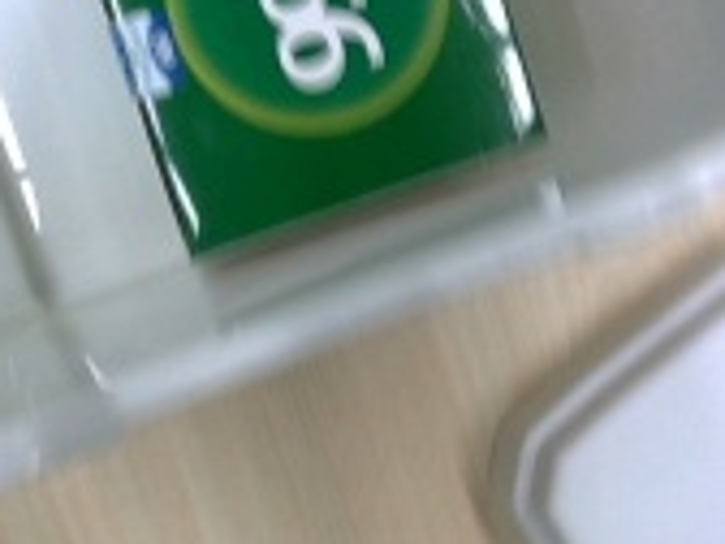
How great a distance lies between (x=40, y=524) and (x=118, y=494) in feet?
0.074

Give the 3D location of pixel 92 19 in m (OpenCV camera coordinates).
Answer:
(-0.073, -0.068, 0.245)

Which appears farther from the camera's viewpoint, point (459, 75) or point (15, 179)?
point (15, 179)

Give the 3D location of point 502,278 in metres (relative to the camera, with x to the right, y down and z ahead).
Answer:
(0.040, 0.002, 0.275)

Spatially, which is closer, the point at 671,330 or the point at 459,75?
the point at 459,75

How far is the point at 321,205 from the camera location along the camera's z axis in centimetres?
18.1

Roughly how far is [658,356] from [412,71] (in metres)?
0.126

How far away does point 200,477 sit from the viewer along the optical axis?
26.1 cm

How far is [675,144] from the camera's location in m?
0.282

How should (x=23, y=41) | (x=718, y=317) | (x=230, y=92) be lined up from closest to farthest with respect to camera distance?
(x=230, y=92) → (x=23, y=41) → (x=718, y=317)

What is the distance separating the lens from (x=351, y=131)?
7.13 inches

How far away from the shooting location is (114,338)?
252 mm

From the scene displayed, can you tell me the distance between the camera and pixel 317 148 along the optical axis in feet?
0.591

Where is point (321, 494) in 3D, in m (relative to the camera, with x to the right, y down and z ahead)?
(-0.012, 0.063, 0.268)

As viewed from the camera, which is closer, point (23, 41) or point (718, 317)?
point (23, 41)

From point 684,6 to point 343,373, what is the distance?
14.5 cm

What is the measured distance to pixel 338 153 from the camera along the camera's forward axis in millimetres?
181

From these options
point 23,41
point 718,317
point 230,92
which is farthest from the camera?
point 718,317

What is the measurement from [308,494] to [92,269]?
0.088m

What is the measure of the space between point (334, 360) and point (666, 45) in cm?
13.2

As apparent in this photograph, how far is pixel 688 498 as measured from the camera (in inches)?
10.37

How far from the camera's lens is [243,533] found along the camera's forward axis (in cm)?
26.5
